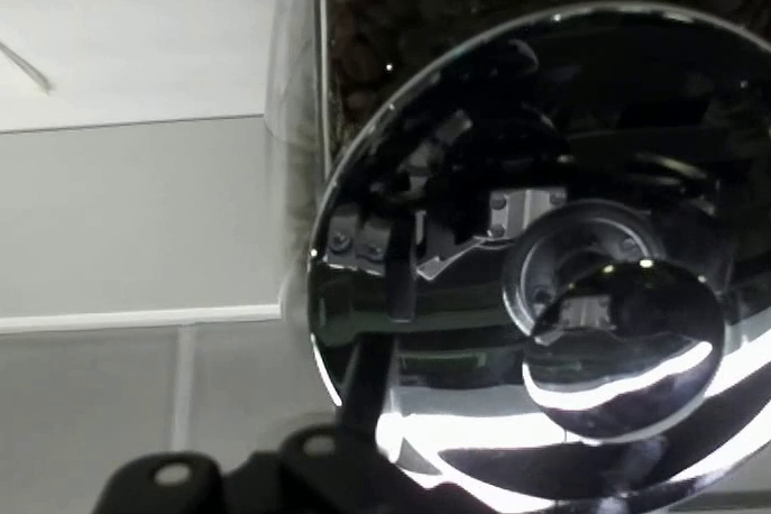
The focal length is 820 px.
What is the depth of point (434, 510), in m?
0.09
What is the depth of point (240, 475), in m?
0.12
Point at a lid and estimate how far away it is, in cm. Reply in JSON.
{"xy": [589, 235], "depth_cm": 17.6}
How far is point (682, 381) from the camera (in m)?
0.17
